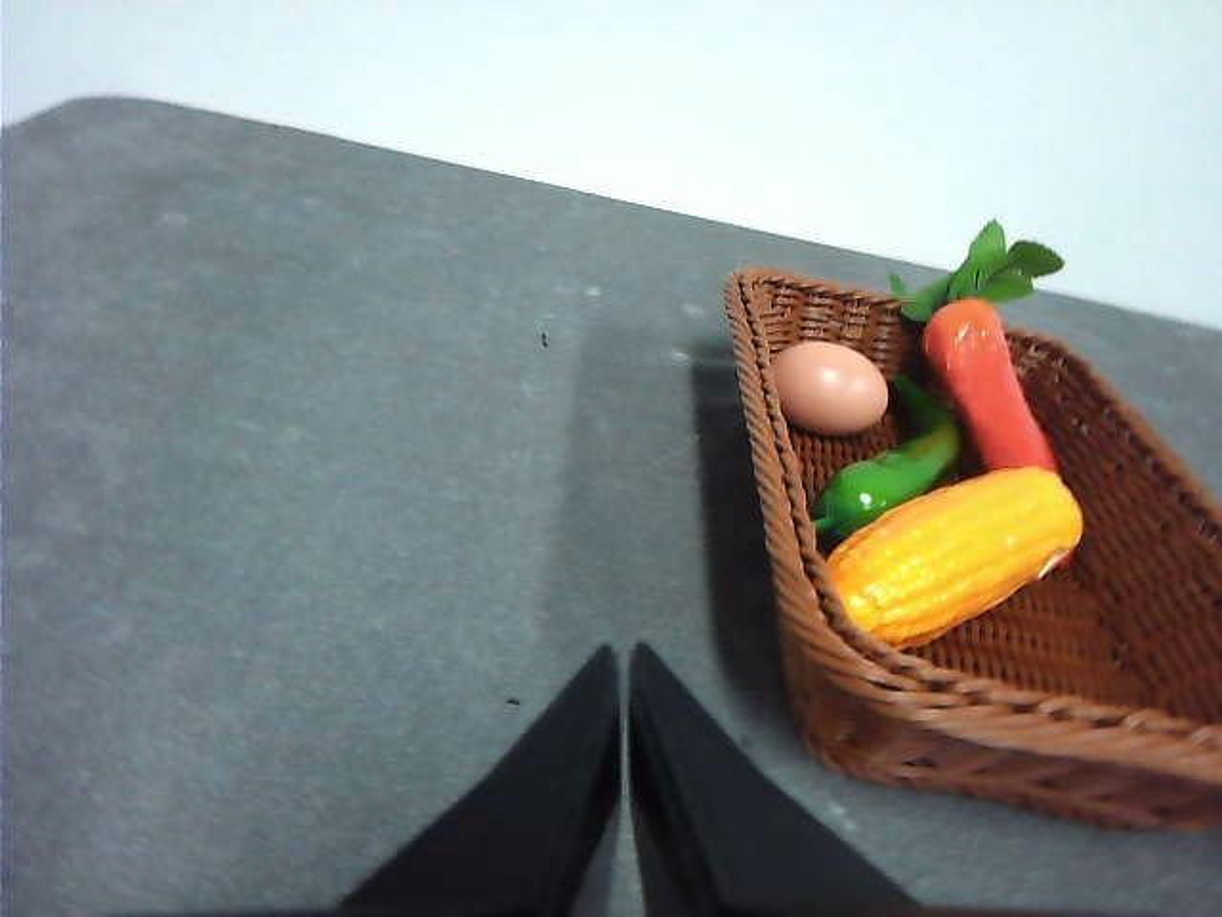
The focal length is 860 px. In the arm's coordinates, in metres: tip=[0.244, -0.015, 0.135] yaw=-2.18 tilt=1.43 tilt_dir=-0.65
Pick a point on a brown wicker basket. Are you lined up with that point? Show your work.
Brown wicker basket: at (1072, 702)
Spot straight below the gripper: below the picture
Offset right in the picture ≈ 0.128 m
Offset up in the picture ≈ 0.071 m
Picture right, in the arm's axes = (cos(yaw), sin(yaw)) = (cos(-2.18), sin(-2.18)) = (-0.572, -0.820)
Picture up, in the arm's axes = (-sin(yaw), cos(yaw)) = (0.820, -0.572)
Move = offset right × picture right + offset up × picture up = 0.128 × (-0.572, -0.820) + 0.071 × (0.820, -0.572) = (-0.015, -0.146) m
New position = tip + move = (0.244, -0.015) + (-0.015, -0.146) = (0.229, -0.161) m
Distance to move = √((-0.015)² + (-0.146)²) = 0.147 m
Lined up (within 0.02 m)? 0.147 ≥ 0.02, so no
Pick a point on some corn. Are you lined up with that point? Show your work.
Corn: at (957, 549)
Spot straight below the gripper: below the picture
Offset right in the picture ≈ 0.128 m
Offset up in the picture ≈ 0.150 m
Picture right, in the arm's axes = (cos(yaw), sin(yaw)) = (cos(-2.18), sin(-2.18)) = (-0.572, -0.820)
Picture up, in the arm's axes = (-sin(yaw), cos(yaw)) = (0.820, -0.572)
Move = offset right × picture right + offset up × picture up = 0.128 × (-0.572, -0.820) + 0.150 × (0.820, -0.572) = (0.050, -0.191) m
New position = tip + move = (0.244, -0.015) + (0.050, -0.191) = (0.294, -0.206) m
Distance to move = √(0.050² + (-0.191)²) = 0.197 m
Lined up (within 0.02 m)? 0.197 ≥ 0.02, so no
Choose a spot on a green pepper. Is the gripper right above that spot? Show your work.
Green pepper: at (871, 486)
Spot straight below the gripper: below the picture
Offset right in the picture ≈ 0.115 m
Offset up in the picture ≈ 0.199 m
Picture right, in the arm's axes = (cos(yaw), sin(yaw)) = (cos(-2.18), sin(-2.18)) = (-0.572, -0.820)
Picture up, in the arm's axes = (-sin(yaw), cos(yaw)) = (0.820, -0.572)
Move = offset right × picture right + offset up × picture up = 0.115 × (-0.572, -0.820) + 0.199 × (0.820, -0.572) = (0.097, -0.208) m
New position = tip + move = (0.244, -0.015) + (0.097, -0.208) = (0.341, -0.223) m
Distance to move = √(0.097² + (-0.208)²) = 0.230 m
Lined up (within 0.02 m)? 0.230 ≥ 0.02, so no
